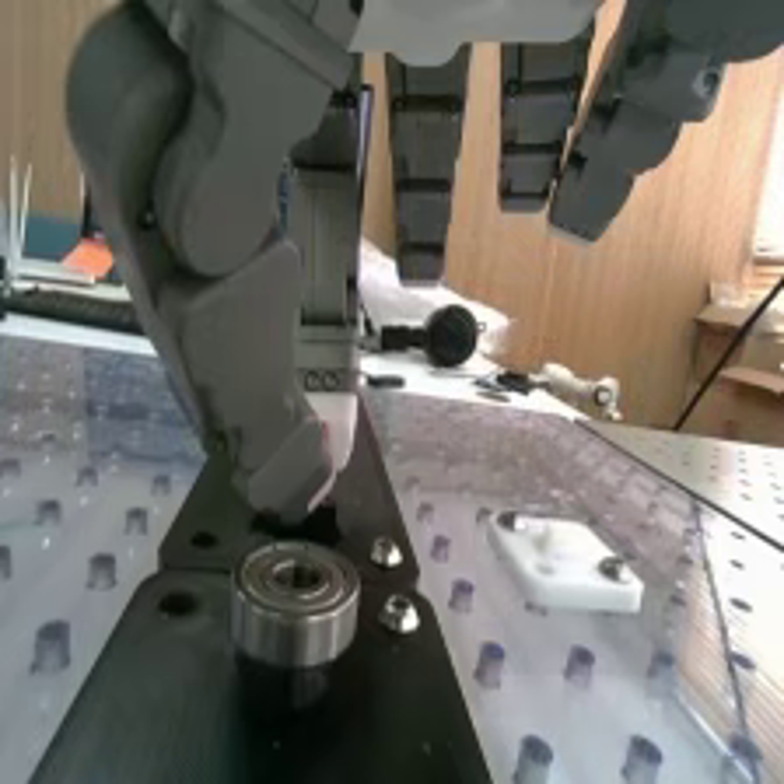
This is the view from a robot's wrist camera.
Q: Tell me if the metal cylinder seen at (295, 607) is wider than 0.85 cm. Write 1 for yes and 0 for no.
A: 1
